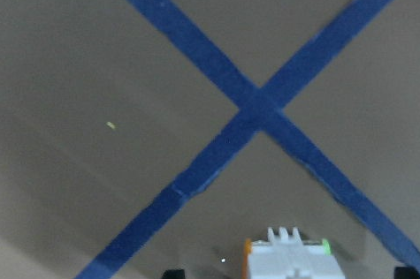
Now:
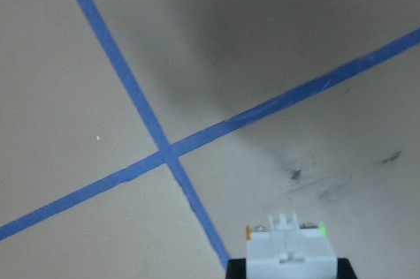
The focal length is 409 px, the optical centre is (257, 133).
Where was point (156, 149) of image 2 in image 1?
[233, 109]
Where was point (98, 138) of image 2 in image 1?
[110, 124]
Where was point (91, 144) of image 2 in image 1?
[102, 144]
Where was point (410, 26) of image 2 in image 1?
out of view
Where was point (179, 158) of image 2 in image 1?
[283, 111]
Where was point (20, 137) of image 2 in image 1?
out of view
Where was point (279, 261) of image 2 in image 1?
moved
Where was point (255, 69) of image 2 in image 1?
out of view
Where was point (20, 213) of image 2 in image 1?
out of view
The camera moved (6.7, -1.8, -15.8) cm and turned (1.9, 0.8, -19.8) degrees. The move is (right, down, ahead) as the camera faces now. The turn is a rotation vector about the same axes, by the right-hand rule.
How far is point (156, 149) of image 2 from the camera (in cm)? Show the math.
Same point in image 1: (233, 109)
Lens distortion: small
Corrected for the turn = (233, 109) rotated by (-1.9, -0.8, 19.8) degrees = (235, 115)
Shift in x = 235 - 156 = 79 px
Pixels from centre = 235 - 257 = -22 px
Depth = (focal length · move right - pixels from centre · move ahead) / shift = (409 · 6.7 - (-22) · (-15.8)) / 79 = (2740.3 - 347.6) / 79 = 2392.7 / 79 = 30.3 cm
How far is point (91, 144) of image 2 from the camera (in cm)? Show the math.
Same point in image 1: (102, 144)
Lens distortion: small
Corrected for the turn = (102, 144) rotated by (-1.9, -0.8, 19.8) degrees = (99, 103)
Shift in y = 103 - 144 = -41 px
Pixels from centre = 103 - 133 = -30 px
Depth = (focal length · move down - pixels from centre · move ahead) / shift = (409 · (-1.8) - (-30) · (-15.8)) / (-41) = (-736.2 - 474) / (-41) = -1210.2 / (-41) = 29.5 cm
